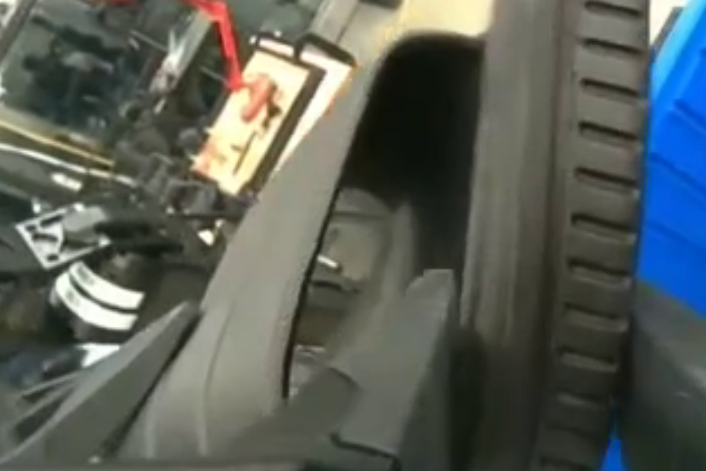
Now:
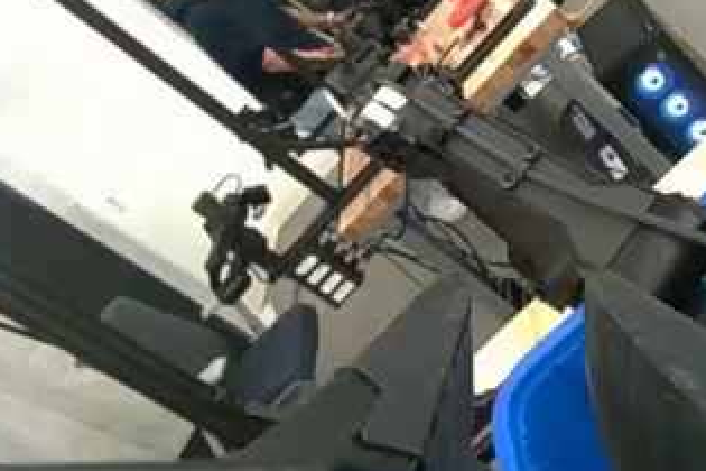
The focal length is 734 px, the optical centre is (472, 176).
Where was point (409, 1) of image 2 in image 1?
[192, 111]
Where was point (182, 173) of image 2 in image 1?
out of view
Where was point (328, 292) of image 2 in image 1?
hidden
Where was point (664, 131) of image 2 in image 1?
hidden
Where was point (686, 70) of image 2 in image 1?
hidden
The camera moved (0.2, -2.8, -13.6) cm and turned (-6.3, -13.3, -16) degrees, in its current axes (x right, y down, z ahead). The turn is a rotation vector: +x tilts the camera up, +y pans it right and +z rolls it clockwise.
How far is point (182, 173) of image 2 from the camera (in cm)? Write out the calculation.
Same point in image 1: out of view, so can't triangulate
Depth: about 448.4 cm
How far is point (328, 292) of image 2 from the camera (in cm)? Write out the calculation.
Same point in image 1: hidden, so can't triangulate
Depth: about 212.6 cm
